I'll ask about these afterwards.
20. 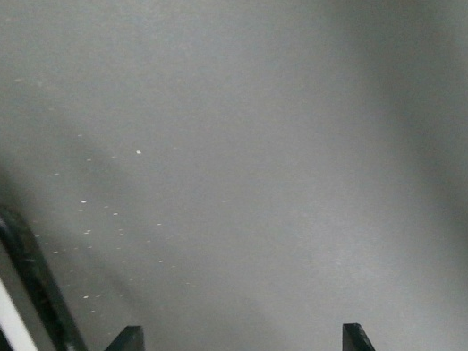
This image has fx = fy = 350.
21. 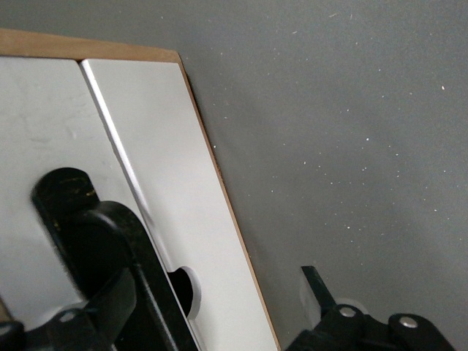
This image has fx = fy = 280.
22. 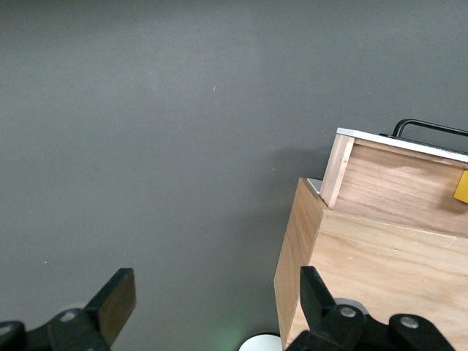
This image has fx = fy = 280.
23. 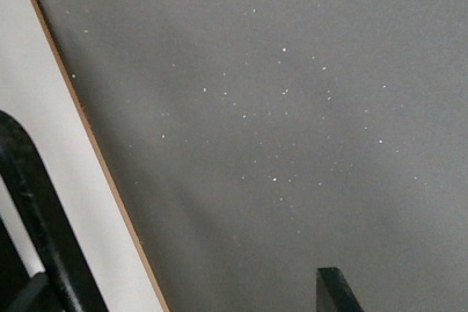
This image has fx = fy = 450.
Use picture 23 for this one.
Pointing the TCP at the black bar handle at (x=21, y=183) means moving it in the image up.
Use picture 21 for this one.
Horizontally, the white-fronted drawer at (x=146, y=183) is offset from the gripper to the left.
